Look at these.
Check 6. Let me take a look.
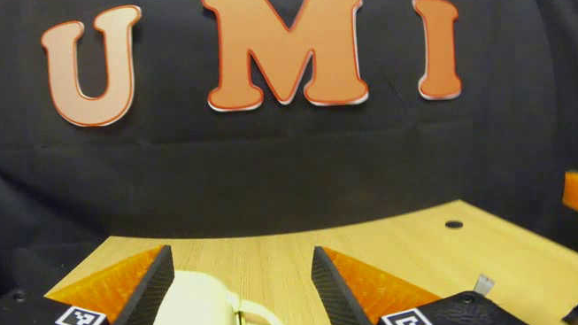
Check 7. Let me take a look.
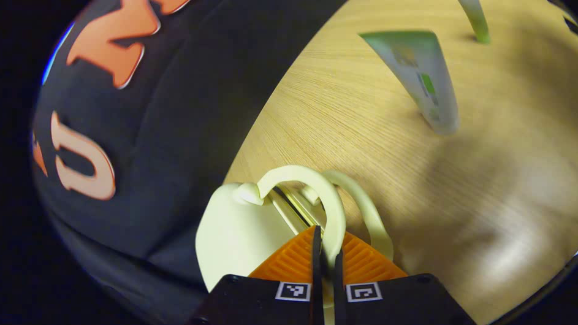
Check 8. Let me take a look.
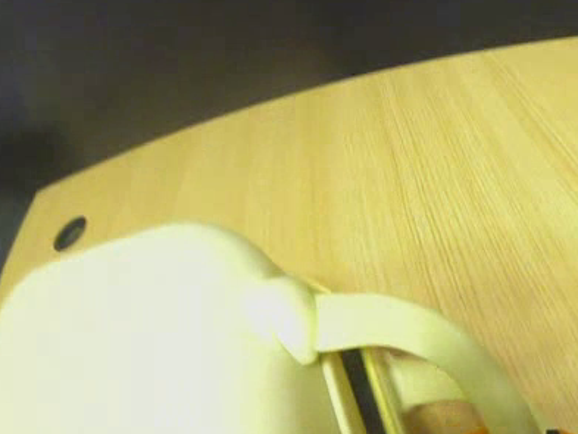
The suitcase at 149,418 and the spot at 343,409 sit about 8.0 cm from each other.
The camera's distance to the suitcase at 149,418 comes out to 16.9 cm.
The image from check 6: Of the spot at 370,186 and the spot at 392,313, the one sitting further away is the spot at 370,186.
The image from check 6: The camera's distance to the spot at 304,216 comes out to 73.4 cm.
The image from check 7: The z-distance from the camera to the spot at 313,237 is 12.4 cm.
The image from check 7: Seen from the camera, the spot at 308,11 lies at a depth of 39.4 cm.
